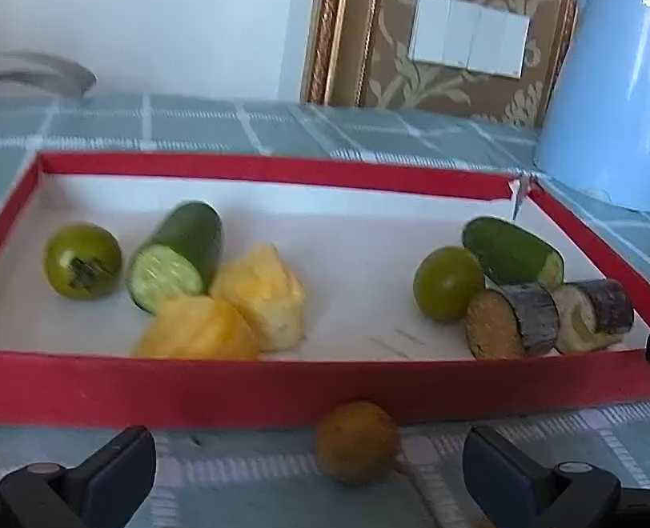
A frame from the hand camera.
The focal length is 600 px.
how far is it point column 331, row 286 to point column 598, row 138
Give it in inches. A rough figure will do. 14 in
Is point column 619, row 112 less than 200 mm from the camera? Nope
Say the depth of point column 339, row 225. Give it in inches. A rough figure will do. 14 in
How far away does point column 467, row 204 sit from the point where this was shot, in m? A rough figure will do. 0.39 m
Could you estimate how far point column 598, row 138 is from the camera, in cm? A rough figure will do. 52 cm
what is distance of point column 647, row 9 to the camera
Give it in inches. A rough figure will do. 18 in
